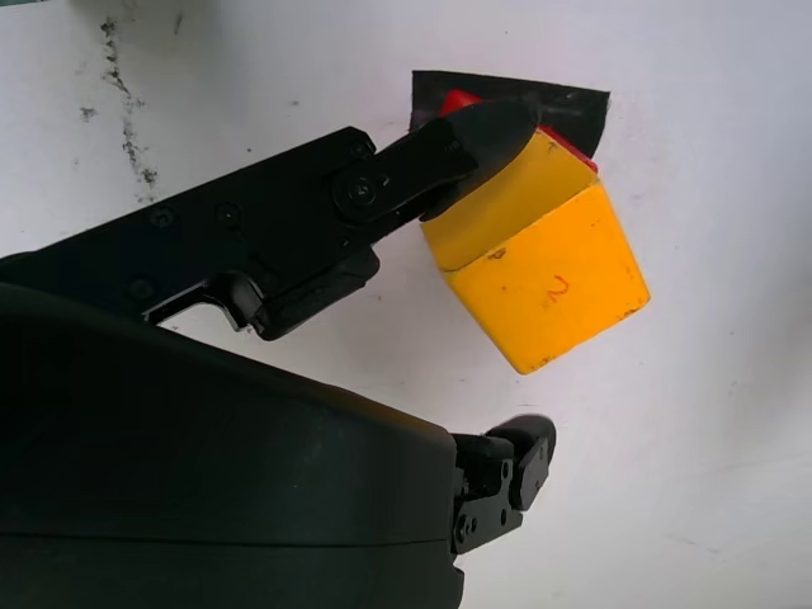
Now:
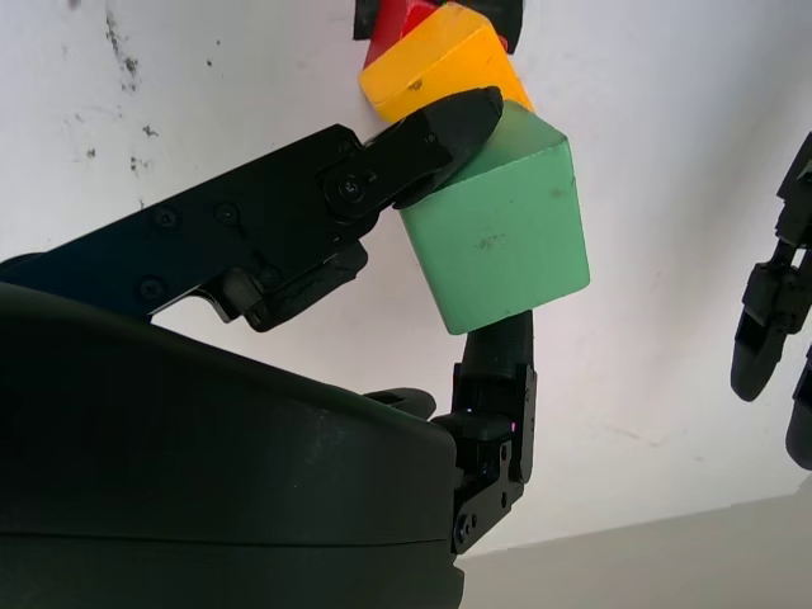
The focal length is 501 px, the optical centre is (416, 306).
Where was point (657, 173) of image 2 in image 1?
[745, 282]
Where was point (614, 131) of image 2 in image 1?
[700, 239]
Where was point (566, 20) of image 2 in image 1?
[656, 124]
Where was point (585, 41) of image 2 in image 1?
[676, 145]
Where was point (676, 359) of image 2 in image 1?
[745, 467]
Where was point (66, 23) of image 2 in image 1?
[79, 131]
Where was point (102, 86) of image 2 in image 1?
[115, 199]
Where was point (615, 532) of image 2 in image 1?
out of view
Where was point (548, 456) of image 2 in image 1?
[593, 561]
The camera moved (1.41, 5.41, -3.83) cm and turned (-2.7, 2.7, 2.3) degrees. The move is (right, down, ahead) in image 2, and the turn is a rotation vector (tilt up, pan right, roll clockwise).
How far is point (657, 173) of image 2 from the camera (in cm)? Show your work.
Same point in image 1: (745, 282)
Lens distortion: small
Without the rotation = (745, 282) rotated by (2.7, -2.7, -2.3) degrees = (712, 247)
Parallax in y = 247 - 173 = 74 px
Pixels from centre = 247 - 306 = -59 px
Depth = (focal length * move down - pixels from centre * move ahead) / parallax = (501 * 5.41 - (-59) * (-3.83)) / 74 = (2710.41 - 225.97) / 74 = 2484.44 / 74 = 33.6 cm
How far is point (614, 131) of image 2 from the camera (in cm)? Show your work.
Same point in image 1: (700, 239)
Lens distortion: small
Without the rotation = (700, 239) rotated by (2.7, -2.7, -2.3) degrees = (668, 206)
Parallax in y = 206 - 131 = 75 px
Pixels from centre = 206 - 306 = -100 px
Depth = (focal length * move down - pixels from centre * move ahead) / parallax = (501 * 5.41 - (-100) * (-3.83)) / 75 = (2710.41 - 383) / 75 = 2327.41 / 75 = 31.0 cm
